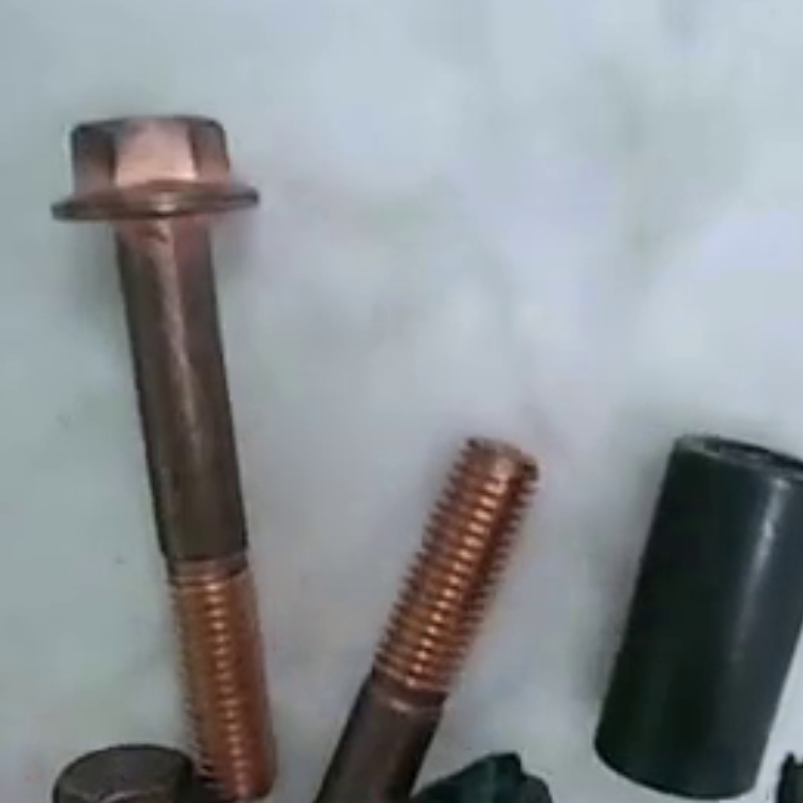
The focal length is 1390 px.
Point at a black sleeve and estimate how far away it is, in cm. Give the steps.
Position in the image: (720, 612)
Endpoints: (634, 597), (798, 644)
Apparent size = √((798 - 634)² + (644 - 597)²) = 171 px
Physical size ≈ 1.8 cm
Distance = focal length × physical size / apparent size = 1390 × 1.8 / 171 = 14.6 cm
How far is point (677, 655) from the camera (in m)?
0.14
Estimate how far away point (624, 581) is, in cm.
15.7
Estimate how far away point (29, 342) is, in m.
0.16
